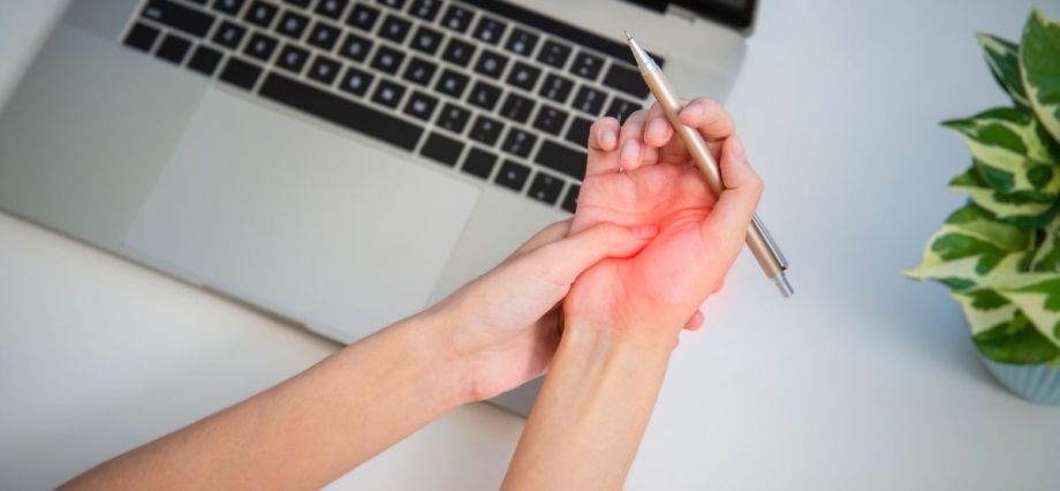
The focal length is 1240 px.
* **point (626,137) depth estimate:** 55.1 cm.
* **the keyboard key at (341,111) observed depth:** 65.9 cm.
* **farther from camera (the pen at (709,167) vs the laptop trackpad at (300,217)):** The laptop trackpad.
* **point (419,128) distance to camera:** 65.0 cm.
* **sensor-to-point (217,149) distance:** 65.0 cm.
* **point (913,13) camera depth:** 68.0 cm.
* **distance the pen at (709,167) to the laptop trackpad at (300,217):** 21.6 cm.
